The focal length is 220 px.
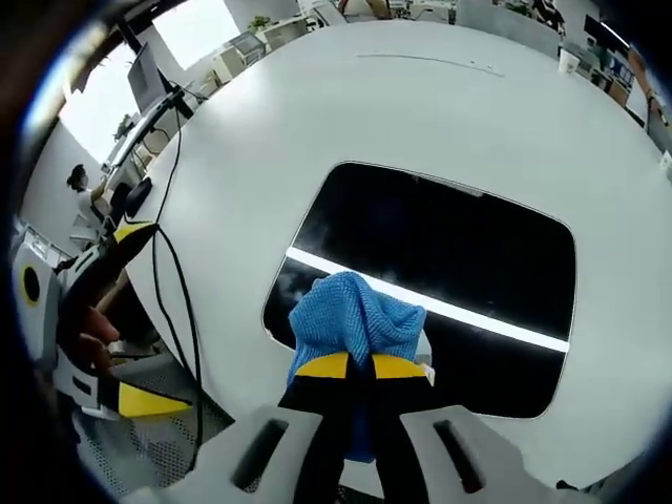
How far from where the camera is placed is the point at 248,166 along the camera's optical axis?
0.229m

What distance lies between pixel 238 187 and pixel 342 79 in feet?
0.797

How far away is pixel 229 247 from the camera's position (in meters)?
0.190

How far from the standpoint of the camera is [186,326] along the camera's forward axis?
0.560 ft

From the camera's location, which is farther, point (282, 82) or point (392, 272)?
point (282, 82)

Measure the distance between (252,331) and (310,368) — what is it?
92 millimetres

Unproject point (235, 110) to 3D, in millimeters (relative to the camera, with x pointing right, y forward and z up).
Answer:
(-221, 323, 284)

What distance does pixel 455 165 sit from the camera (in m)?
0.169

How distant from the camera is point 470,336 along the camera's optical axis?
117 mm

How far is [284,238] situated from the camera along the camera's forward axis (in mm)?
179

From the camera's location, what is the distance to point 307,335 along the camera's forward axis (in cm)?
10.8

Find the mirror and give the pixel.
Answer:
(441, 273)

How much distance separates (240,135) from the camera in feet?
0.876

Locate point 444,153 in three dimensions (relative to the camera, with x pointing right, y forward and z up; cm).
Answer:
(9.0, 17.6, 9.5)

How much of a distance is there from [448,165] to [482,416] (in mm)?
200

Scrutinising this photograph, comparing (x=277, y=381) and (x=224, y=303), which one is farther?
(x=224, y=303)

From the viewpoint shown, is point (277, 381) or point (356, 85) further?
point (356, 85)

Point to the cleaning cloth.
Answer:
[355,320]

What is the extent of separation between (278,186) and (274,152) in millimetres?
59
